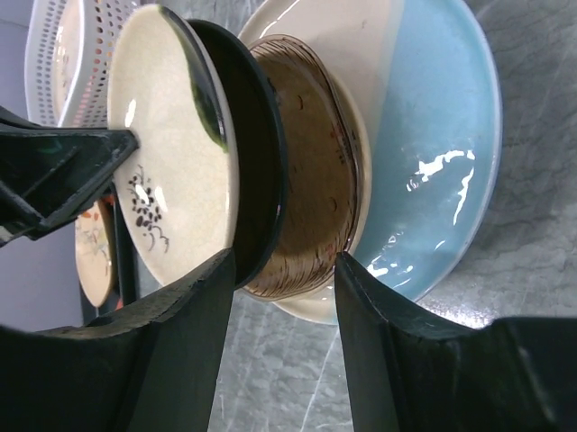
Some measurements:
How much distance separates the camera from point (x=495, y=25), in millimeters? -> 183 mm
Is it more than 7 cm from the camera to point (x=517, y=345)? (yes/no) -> no
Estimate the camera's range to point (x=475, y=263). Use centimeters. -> 19.6 cm
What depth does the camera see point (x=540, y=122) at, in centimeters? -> 17.1 cm
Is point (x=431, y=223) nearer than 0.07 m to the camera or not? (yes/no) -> no
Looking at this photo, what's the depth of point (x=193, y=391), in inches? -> 3.6 in
